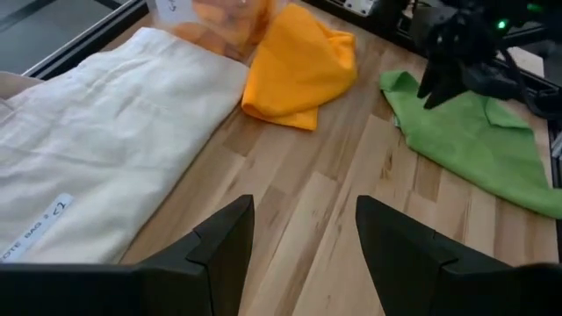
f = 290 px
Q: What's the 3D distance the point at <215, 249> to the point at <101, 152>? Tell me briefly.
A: Around 12.0 in, point to point.
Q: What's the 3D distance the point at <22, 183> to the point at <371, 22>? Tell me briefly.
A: Around 23.3 in, point to point.
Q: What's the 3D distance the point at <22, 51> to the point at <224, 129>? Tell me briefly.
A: Around 66.0 in, point to point.
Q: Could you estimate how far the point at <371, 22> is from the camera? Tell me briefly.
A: 22.0 in from the camera.
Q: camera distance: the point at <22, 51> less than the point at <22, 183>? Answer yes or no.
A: No.
